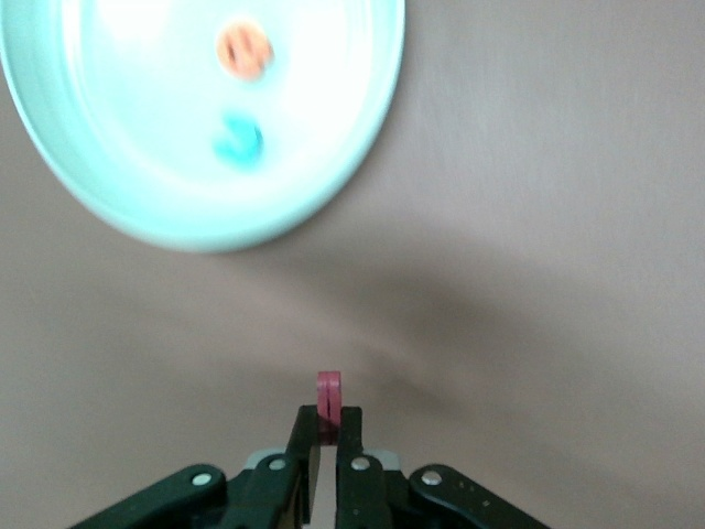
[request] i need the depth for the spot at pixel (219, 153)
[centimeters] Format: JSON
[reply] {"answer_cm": 21.5}
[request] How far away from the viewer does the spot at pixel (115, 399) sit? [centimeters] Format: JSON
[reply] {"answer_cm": 26.4}
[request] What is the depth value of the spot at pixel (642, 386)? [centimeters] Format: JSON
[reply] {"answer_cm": 21.2}
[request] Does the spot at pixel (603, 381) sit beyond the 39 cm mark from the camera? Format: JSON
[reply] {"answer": false}
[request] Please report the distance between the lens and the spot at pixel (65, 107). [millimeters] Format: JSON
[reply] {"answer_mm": 218}
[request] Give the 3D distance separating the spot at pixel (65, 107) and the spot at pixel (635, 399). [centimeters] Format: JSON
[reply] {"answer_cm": 32.7}
